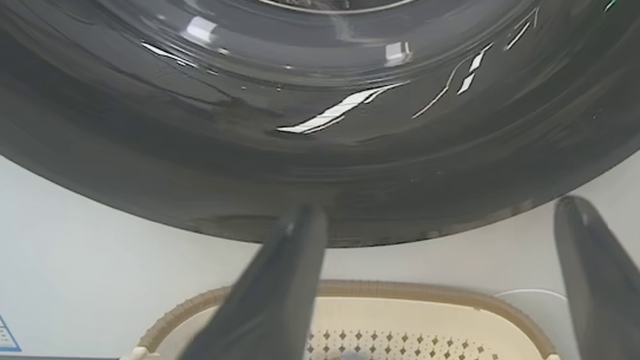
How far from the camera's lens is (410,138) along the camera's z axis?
0.30 metres

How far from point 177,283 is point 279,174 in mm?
157

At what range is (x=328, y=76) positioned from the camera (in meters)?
0.32

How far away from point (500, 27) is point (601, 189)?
14.5cm

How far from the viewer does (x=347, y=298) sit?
0.43 meters

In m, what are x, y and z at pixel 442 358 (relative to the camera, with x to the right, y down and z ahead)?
(0.093, 0.136, 0.446)

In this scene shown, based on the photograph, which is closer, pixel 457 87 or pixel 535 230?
pixel 457 87

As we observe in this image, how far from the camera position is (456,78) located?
0.29 metres

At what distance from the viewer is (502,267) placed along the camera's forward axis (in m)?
0.41

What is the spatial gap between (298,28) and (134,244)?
0.18 meters

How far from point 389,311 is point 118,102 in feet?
0.76

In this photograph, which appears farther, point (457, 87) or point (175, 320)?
point (175, 320)

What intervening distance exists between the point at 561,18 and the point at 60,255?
34.8 cm

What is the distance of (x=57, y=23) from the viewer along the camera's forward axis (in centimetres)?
30.0

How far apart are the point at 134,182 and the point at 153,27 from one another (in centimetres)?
8.1

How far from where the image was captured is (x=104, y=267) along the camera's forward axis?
1.414 ft

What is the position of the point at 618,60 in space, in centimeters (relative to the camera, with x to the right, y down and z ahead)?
(14.1, -5.6, 25.0)

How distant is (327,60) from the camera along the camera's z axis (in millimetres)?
320

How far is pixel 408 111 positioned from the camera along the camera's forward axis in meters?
0.30

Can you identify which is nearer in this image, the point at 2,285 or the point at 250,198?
the point at 250,198

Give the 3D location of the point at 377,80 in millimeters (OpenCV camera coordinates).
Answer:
(30, -53, 310)
